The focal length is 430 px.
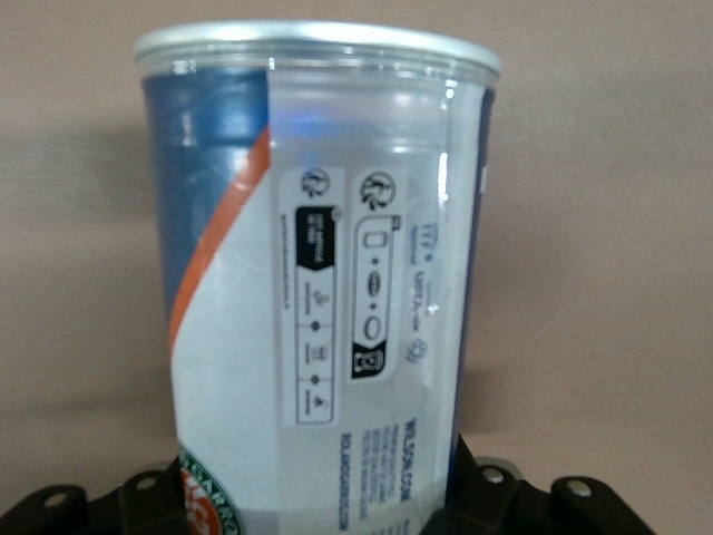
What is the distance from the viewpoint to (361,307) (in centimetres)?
8.3

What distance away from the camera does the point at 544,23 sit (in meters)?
0.135

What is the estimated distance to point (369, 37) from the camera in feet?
0.240

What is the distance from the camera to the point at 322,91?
0.074 m

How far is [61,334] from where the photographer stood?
0.164 meters

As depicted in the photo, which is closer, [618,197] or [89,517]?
[89,517]

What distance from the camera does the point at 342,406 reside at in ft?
0.285

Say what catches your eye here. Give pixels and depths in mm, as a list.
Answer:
- can [324, 279]: 80 mm

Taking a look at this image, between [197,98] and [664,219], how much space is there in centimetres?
15.7

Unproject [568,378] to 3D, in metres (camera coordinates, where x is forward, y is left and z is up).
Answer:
(0.169, -0.083, -0.043)

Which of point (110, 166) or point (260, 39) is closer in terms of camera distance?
point (260, 39)

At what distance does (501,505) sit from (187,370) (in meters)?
0.078

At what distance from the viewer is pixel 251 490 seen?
91 millimetres

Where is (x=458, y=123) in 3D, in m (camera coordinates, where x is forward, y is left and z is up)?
(0.086, -0.020, 0.029)

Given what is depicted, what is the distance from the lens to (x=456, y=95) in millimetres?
85

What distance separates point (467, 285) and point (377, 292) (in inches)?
1.17

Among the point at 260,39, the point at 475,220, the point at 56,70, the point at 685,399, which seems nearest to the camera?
the point at 260,39
